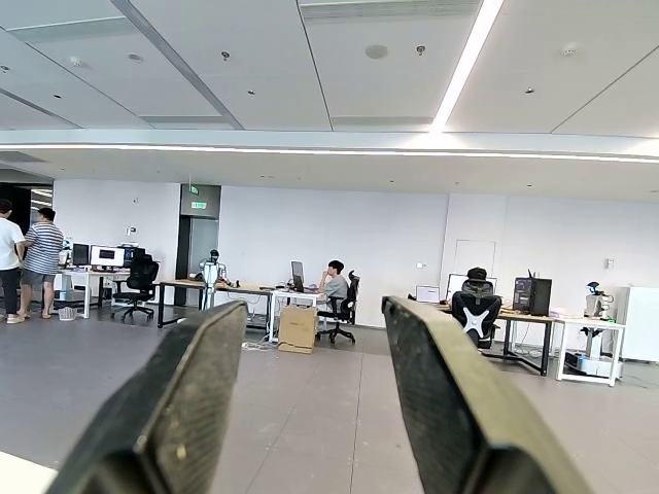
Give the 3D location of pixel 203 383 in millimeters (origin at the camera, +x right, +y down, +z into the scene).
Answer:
(-26, 24, 68)

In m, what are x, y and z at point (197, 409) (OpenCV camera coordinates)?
(-0.026, 0.028, 0.066)

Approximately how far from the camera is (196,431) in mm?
65

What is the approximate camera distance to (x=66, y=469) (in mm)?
53

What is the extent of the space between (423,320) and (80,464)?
70mm

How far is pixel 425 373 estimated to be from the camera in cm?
6.6

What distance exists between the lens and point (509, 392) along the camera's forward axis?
0.192 feet

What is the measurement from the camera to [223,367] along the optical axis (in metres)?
0.078

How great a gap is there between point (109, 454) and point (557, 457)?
0.074m

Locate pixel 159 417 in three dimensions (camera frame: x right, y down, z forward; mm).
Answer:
(-30, 26, 57)

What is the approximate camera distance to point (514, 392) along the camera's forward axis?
59 mm

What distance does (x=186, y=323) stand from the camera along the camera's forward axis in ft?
0.243

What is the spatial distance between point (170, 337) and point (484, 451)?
0.213 ft

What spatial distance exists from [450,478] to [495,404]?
0.057 feet

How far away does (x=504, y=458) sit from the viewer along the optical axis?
1.95 inches

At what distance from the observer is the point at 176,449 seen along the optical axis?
0.195 ft
